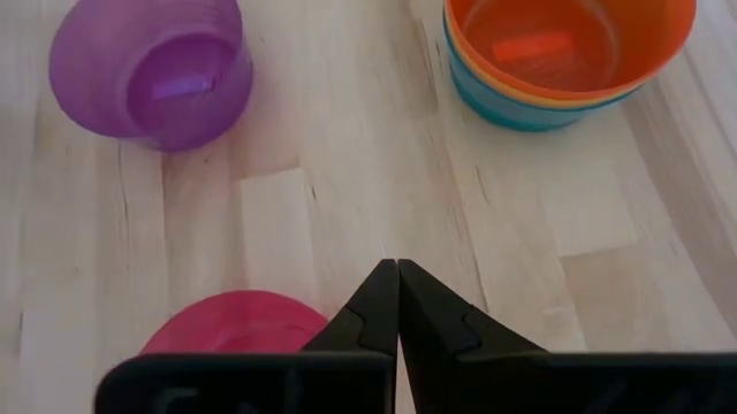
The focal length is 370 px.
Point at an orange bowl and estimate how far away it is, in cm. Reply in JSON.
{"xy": [559, 51], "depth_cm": 23.1}
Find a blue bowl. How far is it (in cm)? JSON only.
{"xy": [513, 114], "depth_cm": 20.8}
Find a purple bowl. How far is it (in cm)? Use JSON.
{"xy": [152, 67], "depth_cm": 26.2}
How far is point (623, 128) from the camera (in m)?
0.228
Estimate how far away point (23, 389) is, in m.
0.216
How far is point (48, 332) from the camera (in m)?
0.223
